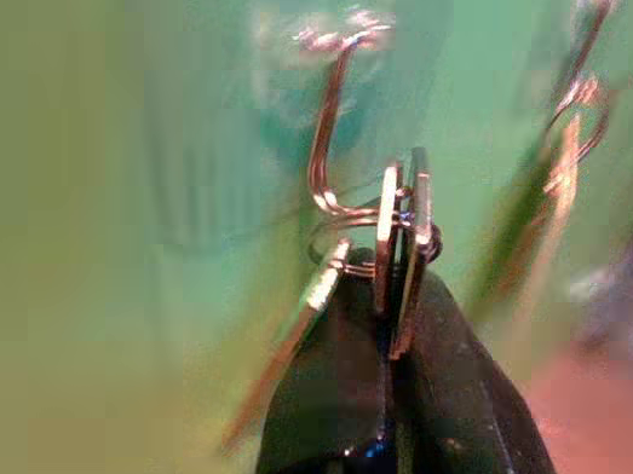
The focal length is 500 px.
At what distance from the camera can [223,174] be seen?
8.0 centimetres

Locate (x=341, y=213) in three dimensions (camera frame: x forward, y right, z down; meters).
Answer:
(0.091, 0.005, -0.004)

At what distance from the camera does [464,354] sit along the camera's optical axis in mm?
69

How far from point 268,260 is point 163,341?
0.077 ft

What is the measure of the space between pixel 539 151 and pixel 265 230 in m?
0.097

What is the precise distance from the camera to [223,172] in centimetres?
7.9

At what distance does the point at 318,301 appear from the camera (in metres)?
0.070

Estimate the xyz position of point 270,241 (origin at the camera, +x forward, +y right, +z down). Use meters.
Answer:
(0.092, -0.008, 0.001)

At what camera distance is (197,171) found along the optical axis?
7.6 cm

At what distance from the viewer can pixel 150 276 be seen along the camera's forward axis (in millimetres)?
84

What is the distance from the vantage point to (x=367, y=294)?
2.84 inches

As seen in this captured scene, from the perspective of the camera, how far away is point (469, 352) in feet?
0.229

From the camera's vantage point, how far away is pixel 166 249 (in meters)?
0.082

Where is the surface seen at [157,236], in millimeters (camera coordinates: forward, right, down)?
(79, -25, 0)
